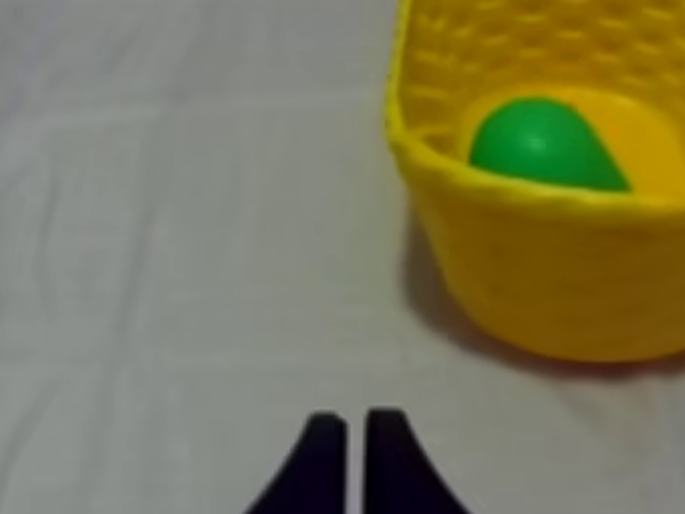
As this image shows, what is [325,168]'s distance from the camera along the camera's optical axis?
0.396m

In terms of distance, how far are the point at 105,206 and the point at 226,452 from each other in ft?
0.532

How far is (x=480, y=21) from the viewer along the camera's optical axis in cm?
39.5

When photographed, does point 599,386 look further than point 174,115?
No

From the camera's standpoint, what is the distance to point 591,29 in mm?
401

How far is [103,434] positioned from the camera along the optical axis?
299 mm

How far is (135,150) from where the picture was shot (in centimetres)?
42.2

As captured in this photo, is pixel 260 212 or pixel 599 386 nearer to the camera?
pixel 599 386

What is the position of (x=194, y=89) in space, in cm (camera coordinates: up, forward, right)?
(9.9, 45.5, -8.9)

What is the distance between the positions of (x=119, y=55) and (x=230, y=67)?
0.278ft

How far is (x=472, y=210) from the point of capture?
9.65 inches

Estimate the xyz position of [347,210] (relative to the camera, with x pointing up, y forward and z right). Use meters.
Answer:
(0.022, 0.374, 0.002)

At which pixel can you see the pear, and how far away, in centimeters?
[544, 146], 32.0 centimeters

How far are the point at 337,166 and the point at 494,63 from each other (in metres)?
0.106

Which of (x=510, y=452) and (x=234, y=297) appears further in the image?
(x=234, y=297)

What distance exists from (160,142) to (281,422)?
195 millimetres

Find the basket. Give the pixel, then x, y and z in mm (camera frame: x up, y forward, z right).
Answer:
[603,287], at (-10, 255, 88)

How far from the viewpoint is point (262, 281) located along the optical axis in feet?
1.142

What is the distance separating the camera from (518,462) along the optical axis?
27.7 cm
